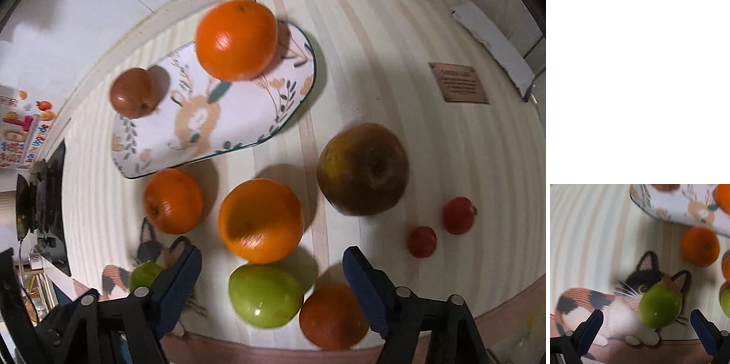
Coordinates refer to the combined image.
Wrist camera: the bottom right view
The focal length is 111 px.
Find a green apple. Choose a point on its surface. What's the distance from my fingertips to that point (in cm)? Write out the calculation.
Where the fingertips would meet: at (646, 307), depth ≈ 13.1 cm
Green apple: at (660, 306), depth ≈ 12.6 cm
Ahead = object depth - fingertip depth = 12.6 - 13.1 = -0.5 cm
Right of the fingertips ≈ 1.7 cm
Down from the fingertips ≈ -0.2 cm
Total distance = √(ahead² + right² + down²) = √((-0.5)² + 1.7² + (-0.2)²) = 1.8 cm
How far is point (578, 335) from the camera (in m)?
0.062
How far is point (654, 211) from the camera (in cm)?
16.3
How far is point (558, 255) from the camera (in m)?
0.176
